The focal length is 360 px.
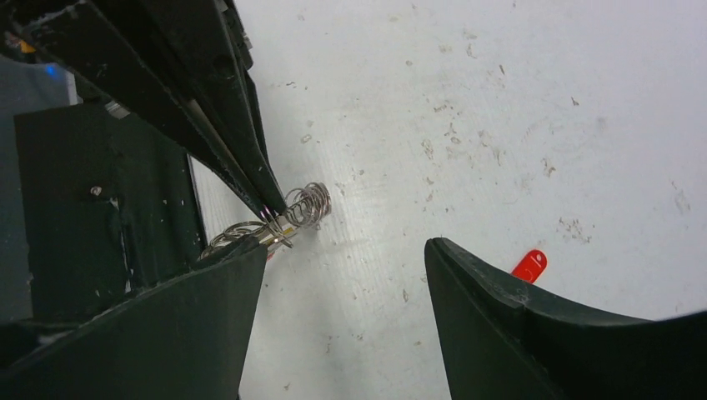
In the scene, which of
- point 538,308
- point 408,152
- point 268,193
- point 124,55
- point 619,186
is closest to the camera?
point 538,308

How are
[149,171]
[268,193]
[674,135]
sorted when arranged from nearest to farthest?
[268,193] → [149,171] → [674,135]

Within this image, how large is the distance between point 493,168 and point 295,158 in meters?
0.20

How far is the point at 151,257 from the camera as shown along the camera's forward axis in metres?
0.30

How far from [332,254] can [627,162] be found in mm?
347

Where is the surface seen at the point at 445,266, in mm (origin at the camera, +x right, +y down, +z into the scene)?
(31, 22, 119)

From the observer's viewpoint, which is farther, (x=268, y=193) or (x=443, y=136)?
(x=443, y=136)

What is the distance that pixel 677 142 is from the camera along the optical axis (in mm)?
419

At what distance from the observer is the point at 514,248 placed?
1.162 feet

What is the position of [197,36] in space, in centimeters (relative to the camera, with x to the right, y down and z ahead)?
(-5.4, -5.8, 12.7)

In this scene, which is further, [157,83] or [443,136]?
[443,136]

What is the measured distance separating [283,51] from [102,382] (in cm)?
37.0

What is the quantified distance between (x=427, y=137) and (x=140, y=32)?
0.957 ft

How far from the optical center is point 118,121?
330mm

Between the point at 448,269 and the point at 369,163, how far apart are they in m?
0.25

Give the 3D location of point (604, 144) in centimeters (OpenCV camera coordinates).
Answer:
(28.6, -6.2, 40.3)

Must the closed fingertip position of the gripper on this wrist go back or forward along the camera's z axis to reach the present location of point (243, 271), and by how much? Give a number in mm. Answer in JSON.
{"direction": "back", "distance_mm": 28}

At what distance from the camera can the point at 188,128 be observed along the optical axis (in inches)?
5.72

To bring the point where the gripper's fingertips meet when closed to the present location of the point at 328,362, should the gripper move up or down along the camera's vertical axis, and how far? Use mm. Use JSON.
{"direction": "down", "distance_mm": 118}

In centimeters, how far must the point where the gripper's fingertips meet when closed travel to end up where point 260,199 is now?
5.3

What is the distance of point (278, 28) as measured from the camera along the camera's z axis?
1.259 ft

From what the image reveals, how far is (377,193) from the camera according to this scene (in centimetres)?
34.9

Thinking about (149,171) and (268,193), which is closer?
(268,193)

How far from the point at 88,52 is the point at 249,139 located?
0.207 feet

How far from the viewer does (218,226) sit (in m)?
0.32

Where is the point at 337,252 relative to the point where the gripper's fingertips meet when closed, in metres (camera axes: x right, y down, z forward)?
(-0.009, 0.030, 0.179)

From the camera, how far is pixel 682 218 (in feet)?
1.28
